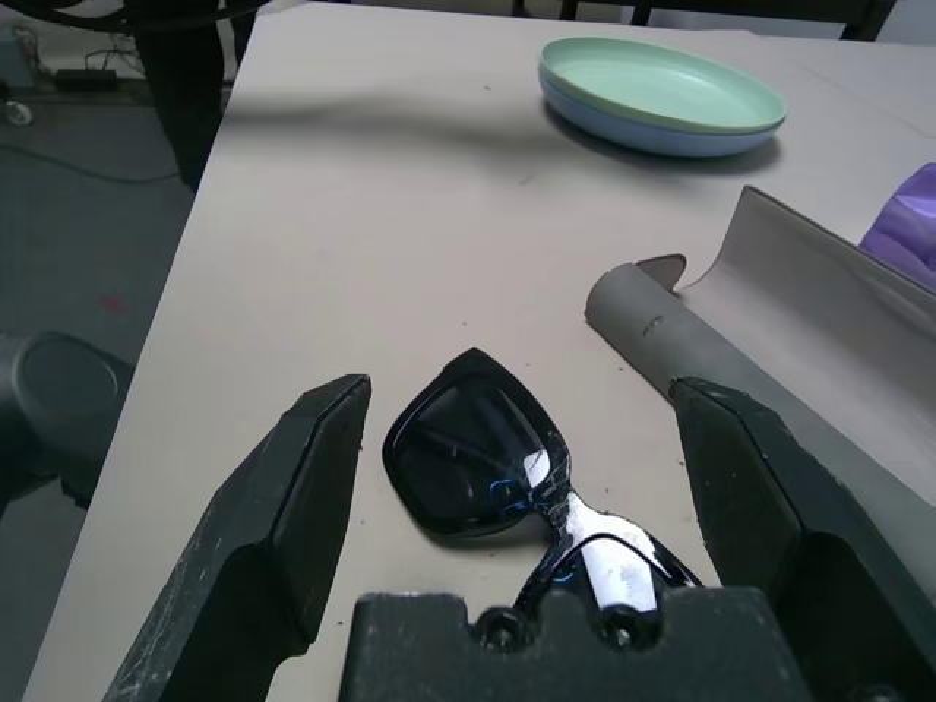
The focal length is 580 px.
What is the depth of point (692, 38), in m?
0.664
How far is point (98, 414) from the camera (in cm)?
33.8
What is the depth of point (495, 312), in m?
0.250
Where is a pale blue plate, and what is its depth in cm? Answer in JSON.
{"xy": [658, 139], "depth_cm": 37.4}
